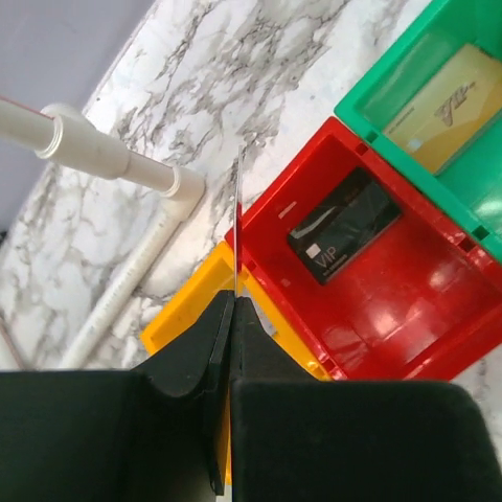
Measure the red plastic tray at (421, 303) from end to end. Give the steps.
Physical span ≈ 18.0 cm
Opposite edges: (269, 187), (466, 366)
Apparent span = √((466 − 269)² + (366 − 187)²) = 266 px
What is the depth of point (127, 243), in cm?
48.2
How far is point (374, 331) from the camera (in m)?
0.329
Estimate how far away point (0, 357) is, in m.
0.558
